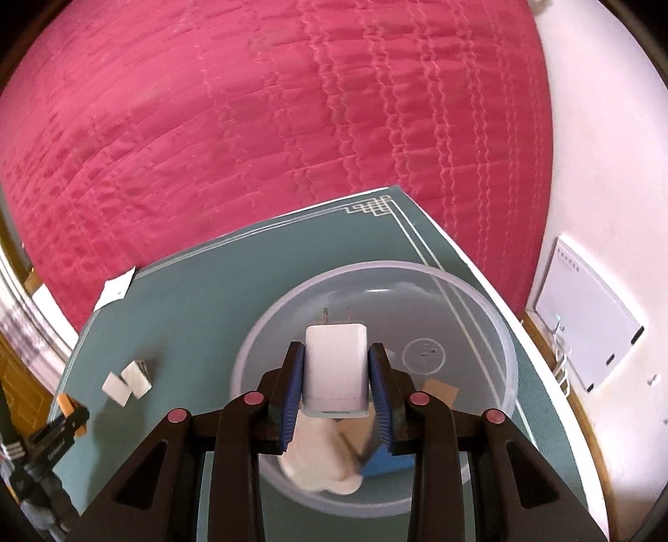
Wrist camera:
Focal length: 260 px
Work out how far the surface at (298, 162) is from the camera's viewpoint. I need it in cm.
44.4 centimetres.
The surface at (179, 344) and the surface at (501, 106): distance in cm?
The distance is about 74.8 centimetres.
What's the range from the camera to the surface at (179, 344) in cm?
Depth: 28.7 centimetres.
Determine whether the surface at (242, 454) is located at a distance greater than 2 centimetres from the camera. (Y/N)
Y
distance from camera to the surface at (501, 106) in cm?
Looks like 37.5 centimetres.
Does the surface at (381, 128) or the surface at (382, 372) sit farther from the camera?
the surface at (381, 128)
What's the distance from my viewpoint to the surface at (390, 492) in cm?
13.1 centimetres.
